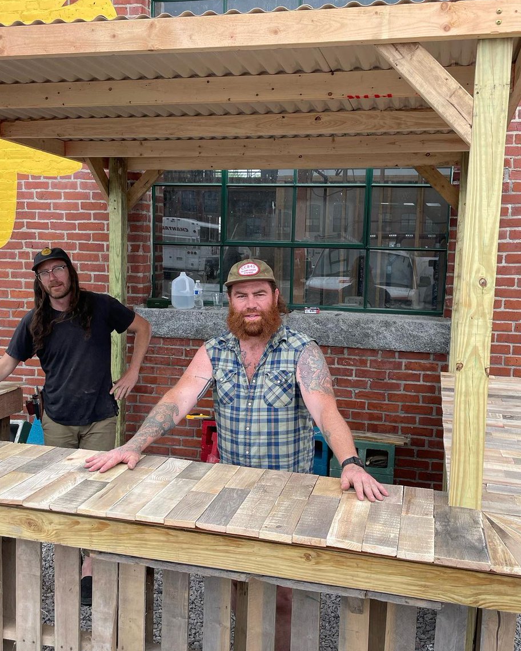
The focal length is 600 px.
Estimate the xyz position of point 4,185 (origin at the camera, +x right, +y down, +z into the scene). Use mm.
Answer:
(-2426, -1325, 5675)

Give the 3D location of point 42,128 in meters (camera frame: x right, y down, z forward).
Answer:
(-1.44, -1.30, 3.95)

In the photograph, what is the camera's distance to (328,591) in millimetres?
1985

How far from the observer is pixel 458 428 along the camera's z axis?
2157mm

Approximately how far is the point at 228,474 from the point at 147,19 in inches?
71.2

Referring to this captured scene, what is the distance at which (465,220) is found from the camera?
2.10 metres

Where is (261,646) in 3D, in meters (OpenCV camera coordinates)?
(0.01, 1.18, 2.20)

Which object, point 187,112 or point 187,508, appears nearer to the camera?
point 187,508

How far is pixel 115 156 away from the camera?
4575 millimetres

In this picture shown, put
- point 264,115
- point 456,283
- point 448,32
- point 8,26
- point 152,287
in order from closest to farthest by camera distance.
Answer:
1. point 448,32
2. point 8,26
3. point 264,115
4. point 456,283
5. point 152,287

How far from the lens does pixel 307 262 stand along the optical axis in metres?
5.44

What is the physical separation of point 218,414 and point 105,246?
10.2 feet

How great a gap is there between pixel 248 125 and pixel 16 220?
307 centimetres

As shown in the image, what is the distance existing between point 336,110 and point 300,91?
0.73m

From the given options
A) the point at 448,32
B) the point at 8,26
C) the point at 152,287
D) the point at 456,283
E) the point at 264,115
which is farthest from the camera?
the point at 152,287

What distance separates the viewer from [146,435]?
271 cm

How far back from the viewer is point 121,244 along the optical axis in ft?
16.7

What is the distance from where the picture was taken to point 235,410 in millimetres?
2860

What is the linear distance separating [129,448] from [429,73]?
191 cm

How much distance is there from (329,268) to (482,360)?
3.37 metres

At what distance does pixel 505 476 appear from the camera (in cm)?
248

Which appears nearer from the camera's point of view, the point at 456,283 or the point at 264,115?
the point at 264,115

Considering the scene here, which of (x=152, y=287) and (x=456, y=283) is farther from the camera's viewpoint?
(x=152, y=287)
